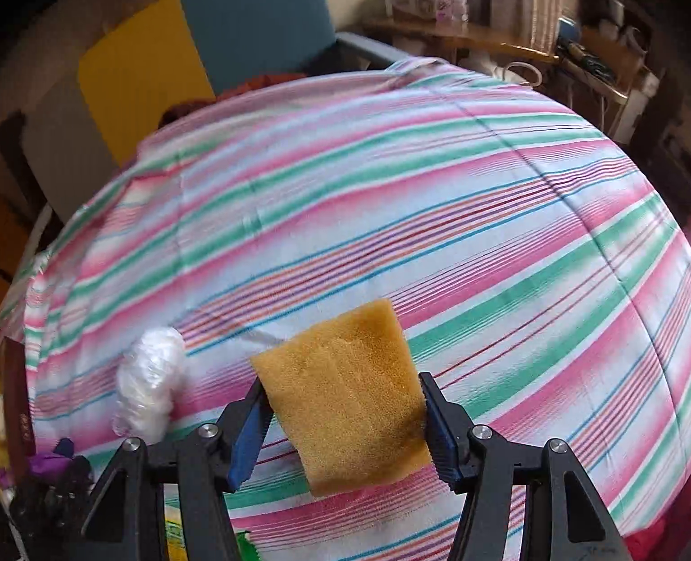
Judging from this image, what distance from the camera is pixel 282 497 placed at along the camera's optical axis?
0.113 m

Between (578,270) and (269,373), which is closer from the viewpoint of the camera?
(269,373)

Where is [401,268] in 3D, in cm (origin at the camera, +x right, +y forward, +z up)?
(3.6, 17.3, 0.8)

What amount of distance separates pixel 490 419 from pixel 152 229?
320 mm

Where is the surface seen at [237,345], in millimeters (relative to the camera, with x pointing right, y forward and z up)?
(-68, 161, -40)

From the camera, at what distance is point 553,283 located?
0.154 m

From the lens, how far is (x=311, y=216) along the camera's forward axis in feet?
0.666

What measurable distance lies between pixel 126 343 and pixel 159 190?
0.184m

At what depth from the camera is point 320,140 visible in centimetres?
25.2

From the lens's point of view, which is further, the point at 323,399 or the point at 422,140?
the point at 422,140

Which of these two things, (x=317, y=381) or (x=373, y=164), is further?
(x=373, y=164)

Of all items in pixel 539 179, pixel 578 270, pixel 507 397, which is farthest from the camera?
pixel 539 179

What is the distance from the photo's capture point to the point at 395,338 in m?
0.103

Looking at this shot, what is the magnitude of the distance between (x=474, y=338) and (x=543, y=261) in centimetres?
8.6

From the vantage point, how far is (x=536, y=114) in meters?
0.267

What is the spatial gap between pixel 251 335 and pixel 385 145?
0.202 m

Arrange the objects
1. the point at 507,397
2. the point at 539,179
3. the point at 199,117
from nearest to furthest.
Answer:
the point at 507,397 < the point at 539,179 < the point at 199,117

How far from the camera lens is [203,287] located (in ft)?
0.610

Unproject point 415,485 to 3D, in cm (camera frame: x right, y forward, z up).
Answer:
(3.6, 11.0, -10.4)

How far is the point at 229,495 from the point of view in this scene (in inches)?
4.49

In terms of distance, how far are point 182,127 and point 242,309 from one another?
0.276 meters

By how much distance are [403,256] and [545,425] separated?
0.460 ft

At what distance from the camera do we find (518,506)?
90 millimetres
